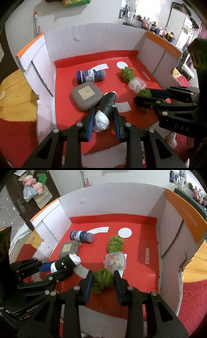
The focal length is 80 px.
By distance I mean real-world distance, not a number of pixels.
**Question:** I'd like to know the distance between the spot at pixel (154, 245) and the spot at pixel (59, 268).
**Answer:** 7.5 in.

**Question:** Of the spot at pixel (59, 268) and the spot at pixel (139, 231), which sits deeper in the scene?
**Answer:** The spot at pixel (139, 231).

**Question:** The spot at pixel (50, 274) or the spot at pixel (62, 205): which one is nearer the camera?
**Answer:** The spot at pixel (50, 274).

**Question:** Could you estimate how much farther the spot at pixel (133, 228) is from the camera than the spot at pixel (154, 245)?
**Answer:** 1.4 in.

